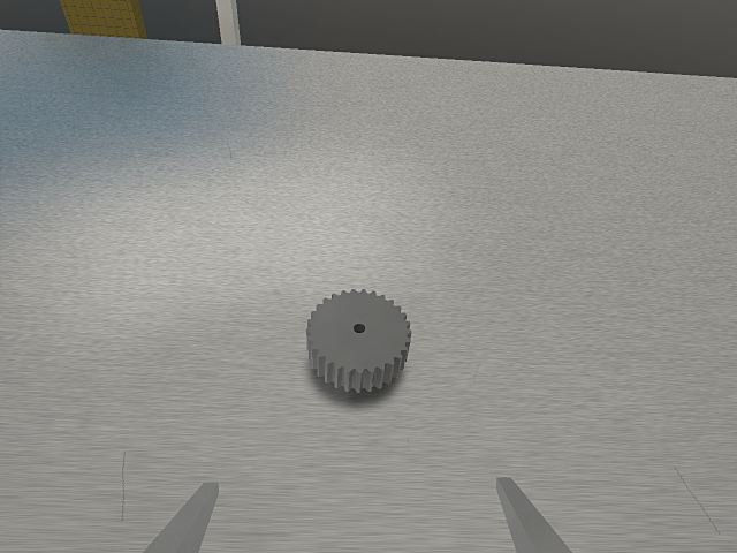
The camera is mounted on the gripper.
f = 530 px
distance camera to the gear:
23.3 centimetres
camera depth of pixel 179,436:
21.4 centimetres
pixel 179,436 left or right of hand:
left
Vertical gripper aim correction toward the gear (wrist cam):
up
